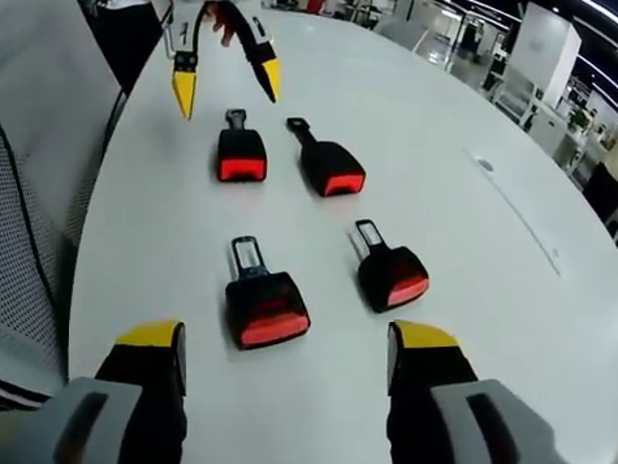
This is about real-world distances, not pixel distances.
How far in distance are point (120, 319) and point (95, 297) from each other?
0.03 meters

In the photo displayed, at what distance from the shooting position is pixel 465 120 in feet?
2.03

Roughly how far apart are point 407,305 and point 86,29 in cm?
53.7

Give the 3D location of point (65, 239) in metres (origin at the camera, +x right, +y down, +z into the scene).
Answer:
(-0.226, 0.013, 0.184)

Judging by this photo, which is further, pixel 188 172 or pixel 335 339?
pixel 188 172

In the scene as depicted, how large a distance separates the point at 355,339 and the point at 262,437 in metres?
0.10

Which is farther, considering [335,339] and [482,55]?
[482,55]

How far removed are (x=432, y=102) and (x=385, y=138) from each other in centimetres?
34.9

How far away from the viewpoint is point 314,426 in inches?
6.01

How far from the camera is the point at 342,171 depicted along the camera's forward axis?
0.28 meters

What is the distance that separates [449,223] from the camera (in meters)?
0.32

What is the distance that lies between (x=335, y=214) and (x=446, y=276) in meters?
0.14

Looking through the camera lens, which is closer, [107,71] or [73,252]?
[73,252]

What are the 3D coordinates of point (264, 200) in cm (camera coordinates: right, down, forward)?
(-4.4, -3.2, 27.3)

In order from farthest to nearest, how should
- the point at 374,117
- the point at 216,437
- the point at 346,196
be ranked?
1. the point at 374,117
2. the point at 346,196
3. the point at 216,437

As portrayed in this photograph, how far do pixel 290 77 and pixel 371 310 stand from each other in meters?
0.49

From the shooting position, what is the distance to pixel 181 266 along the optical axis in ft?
0.67

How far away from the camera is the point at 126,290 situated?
0.18 meters

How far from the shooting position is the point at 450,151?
0.46 m

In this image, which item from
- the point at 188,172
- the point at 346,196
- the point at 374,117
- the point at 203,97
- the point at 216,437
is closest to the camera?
the point at 216,437

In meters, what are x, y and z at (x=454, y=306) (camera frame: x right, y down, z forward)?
(0.147, 0.076, 0.242)

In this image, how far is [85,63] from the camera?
225mm

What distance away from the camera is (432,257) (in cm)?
27.7
